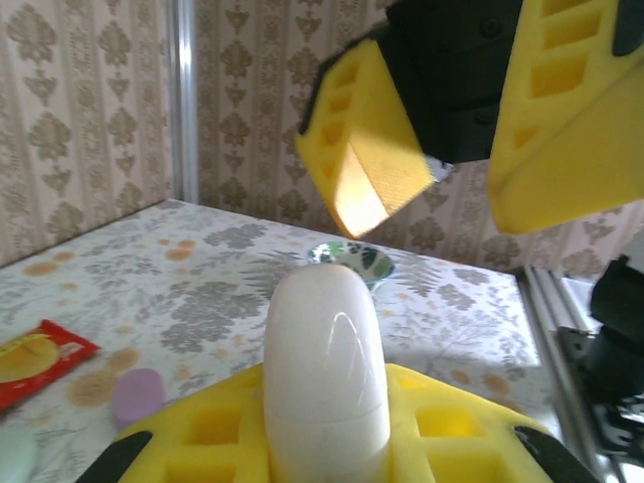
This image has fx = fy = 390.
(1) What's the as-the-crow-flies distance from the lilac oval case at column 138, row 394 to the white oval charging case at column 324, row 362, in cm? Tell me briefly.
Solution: I get 33.8 centimeters.
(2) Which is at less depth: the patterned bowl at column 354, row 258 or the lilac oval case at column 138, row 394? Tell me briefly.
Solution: I'd say the lilac oval case.
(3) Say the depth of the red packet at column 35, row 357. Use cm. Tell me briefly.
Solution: Close to 37.0 centimeters.
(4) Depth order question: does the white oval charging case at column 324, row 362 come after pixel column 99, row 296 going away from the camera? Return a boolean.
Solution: false
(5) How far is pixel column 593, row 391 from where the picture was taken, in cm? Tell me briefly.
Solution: Approximately 42.4 centimeters.
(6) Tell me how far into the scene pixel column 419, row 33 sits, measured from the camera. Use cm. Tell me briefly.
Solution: 13.6 centimeters.
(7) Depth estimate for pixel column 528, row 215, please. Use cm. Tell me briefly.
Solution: Depth: 8.2 centimeters.
